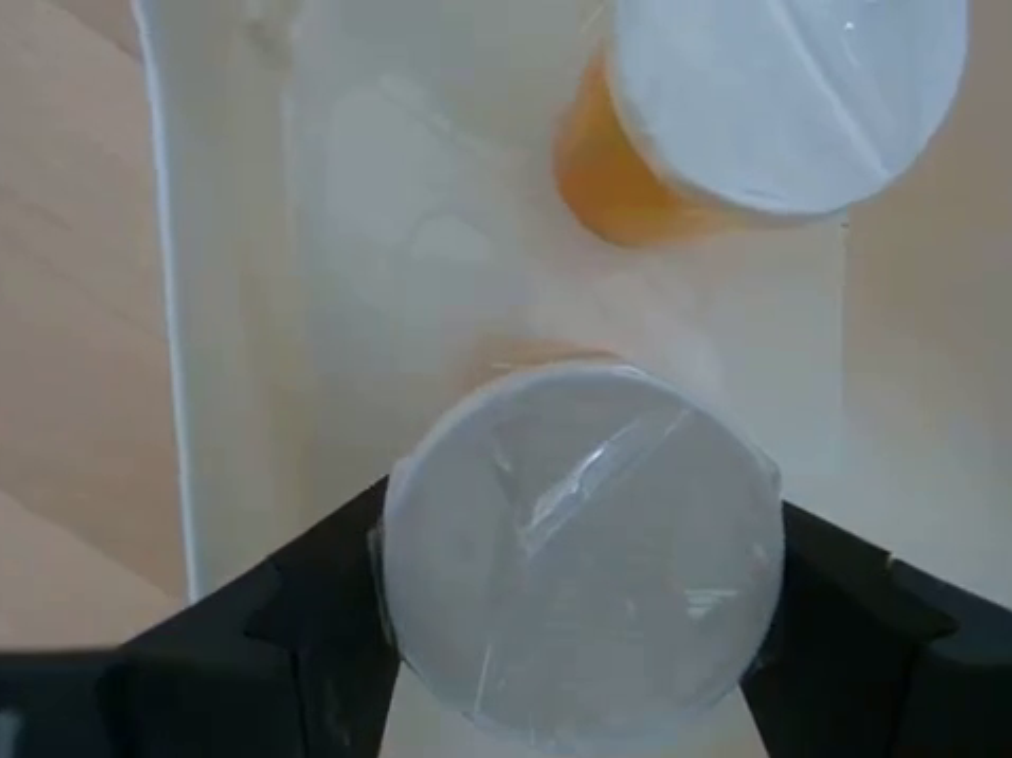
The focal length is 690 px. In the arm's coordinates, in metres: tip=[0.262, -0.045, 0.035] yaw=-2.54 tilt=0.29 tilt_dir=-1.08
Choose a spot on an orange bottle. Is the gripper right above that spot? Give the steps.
Orange bottle: pixel (570, 538)
Going straight down, the gripper lands at: (574, 499)
Error right in the picture: about -0.005 m
Error up in the picture: about 0.003 m
Picture right, in the arm's axes = (cos(yaw), sin(yaw)) = (cos(-2.54), sin(-2.54)) = (-0.824, -0.566)
Picture up, in the arm's axes = (-sin(yaw), cos(yaw)) = (0.566, -0.824)
Move = error right * picture right + error up * picture up = -0.005 * (-0.824, -0.566) + 0.003 * (0.566, -0.824) = (0.006, 0.000) m
New position = tip + move = (0.262, -0.045) + (0.006, 0.000) = (0.268, -0.045) m
Distance to move = sqrt(0.006^2 + 0.000^2) = 0.006 m
Lined up (within 0.02 m)? 0.006 < 0.02, so yes
